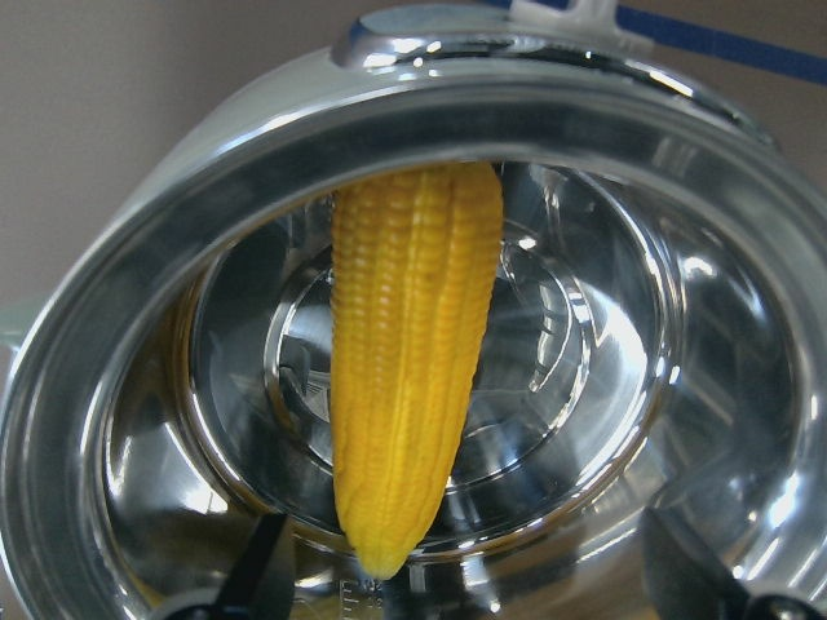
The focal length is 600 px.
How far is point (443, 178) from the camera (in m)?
0.152
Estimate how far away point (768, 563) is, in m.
0.196
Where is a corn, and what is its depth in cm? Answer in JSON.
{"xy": [418, 233], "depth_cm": 15.9}
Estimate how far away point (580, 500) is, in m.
0.254
